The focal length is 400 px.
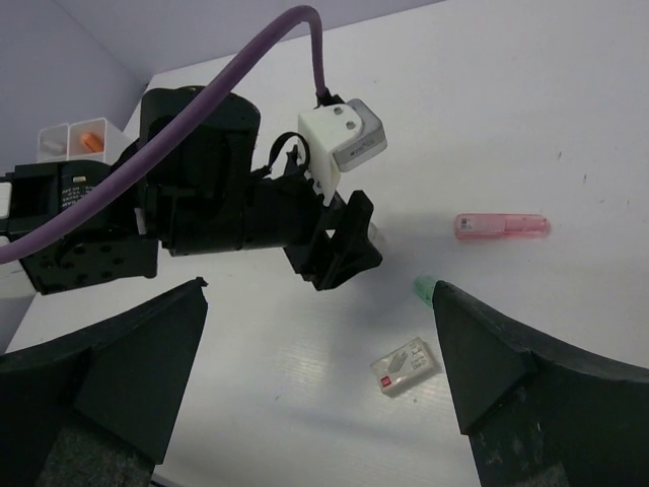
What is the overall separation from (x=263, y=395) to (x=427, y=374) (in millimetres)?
178

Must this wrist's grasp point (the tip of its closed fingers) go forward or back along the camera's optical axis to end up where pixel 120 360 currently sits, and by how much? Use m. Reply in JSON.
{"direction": "back", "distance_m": 0.058}

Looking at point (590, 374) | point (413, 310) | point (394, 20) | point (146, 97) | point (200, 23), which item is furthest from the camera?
point (200, 23)

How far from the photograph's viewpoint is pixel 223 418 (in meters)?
0.432

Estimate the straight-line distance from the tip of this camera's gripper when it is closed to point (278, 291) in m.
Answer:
0.335

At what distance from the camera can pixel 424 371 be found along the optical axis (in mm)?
354

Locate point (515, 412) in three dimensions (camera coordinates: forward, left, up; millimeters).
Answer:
(83, -38, -36)

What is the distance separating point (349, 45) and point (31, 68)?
59.4cm

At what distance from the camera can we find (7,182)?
0.237m

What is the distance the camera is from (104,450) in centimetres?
8.5

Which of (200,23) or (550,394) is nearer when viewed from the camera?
(550,394)

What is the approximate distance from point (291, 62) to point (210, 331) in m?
0.466

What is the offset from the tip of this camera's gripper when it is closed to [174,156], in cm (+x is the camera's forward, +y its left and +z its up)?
(8.0, 8.6, 6.8)

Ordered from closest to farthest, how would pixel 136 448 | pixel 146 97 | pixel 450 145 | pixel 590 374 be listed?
1. pixel 590 374
2. pixel 136 448
3. pixel 146 97
4. pixel 450 145

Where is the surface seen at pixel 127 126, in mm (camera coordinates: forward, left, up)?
(843, 440, 244)

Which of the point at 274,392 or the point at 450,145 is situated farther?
the point at 450,145

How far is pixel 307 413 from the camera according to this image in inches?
15.53

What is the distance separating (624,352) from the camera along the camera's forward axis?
0.306 m

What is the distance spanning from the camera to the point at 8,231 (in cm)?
21.1

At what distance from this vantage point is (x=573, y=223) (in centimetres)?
36.5

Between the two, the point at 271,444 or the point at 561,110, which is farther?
the point at 561,110

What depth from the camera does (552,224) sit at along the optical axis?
14.69 inches

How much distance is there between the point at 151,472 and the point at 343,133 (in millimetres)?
218

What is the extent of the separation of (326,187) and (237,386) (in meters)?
0.269

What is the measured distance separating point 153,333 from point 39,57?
89.3cm

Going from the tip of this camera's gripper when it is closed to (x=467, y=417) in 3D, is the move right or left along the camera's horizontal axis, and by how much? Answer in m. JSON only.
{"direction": "right", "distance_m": 0.044}

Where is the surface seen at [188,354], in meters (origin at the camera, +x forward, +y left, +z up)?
(0.132, 0.049, -0.038)
